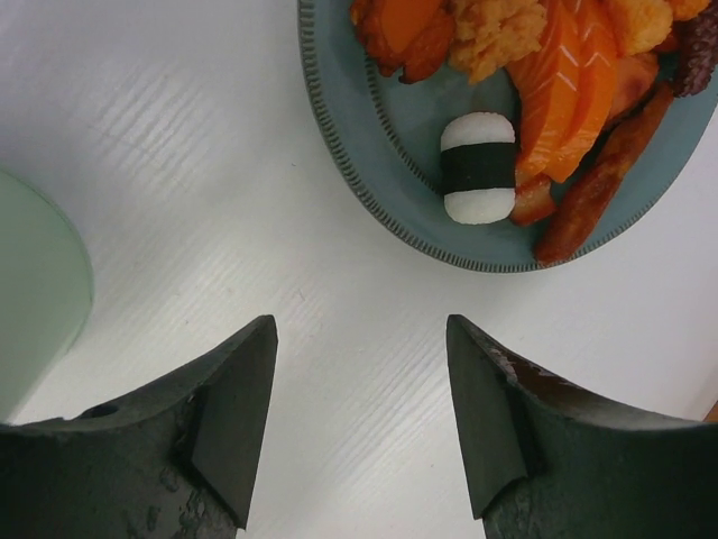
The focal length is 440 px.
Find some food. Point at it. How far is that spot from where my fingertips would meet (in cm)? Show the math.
Where the fingertips would meet: at (358, 325), depth ~ 14.9 cm
Food: at (477, 140), depth ~ 18.7 cm
Ahead = object depth - fingertip depth = 18.7 - 14.9 = 3.8 cm
Right of the fingertips ~ 5.0 cm
Down from the fingertips ~ -7.4 cm
Total distance = sqrt(ahead**2 + right**2 + down**2) = sqrt(3.8**2 + 5.0**2 + (-7.4)**2) = 9.7 cm
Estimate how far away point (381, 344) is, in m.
0.242
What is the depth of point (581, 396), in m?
0.081
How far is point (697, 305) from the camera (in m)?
0.301
